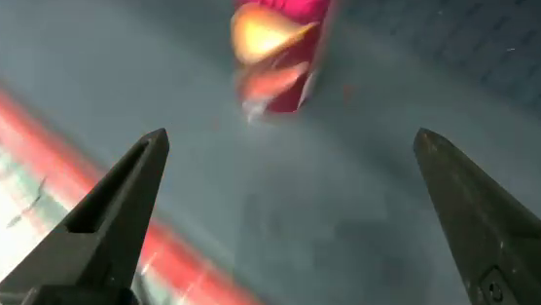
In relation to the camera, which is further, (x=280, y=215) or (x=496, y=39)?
(x=496, y=39)

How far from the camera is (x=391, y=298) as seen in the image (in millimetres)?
219

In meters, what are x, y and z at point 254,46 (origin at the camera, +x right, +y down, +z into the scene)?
(-0.010, -0.068, 0.204)

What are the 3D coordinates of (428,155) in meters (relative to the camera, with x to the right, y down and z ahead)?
(0.055, 0.001, 0.111)

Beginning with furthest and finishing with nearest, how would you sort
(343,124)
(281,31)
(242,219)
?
(343,124) > (242,219) > (281,31)

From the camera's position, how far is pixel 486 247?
8.1 cm

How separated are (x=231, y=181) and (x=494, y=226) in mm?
189

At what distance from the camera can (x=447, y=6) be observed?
11.64 inches

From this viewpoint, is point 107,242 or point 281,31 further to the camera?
point 281,31

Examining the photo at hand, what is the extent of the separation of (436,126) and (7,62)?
0.40 metres

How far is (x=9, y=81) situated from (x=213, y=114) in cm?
18.1

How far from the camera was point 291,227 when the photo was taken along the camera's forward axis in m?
0.23

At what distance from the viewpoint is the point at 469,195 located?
0.09 metres

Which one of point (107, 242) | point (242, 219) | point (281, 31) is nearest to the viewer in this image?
point (107, 242)

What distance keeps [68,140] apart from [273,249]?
0.601ft

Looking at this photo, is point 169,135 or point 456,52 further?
point 456,52

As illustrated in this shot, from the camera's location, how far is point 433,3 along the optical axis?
0.986ft

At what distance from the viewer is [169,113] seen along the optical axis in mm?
273

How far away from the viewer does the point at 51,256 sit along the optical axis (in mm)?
70

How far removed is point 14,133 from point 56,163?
0.05 meters

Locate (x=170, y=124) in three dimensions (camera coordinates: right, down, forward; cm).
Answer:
(-8.4, -2.3, 26.8)

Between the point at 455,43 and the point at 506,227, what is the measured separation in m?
0.29

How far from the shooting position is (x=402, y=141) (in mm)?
284
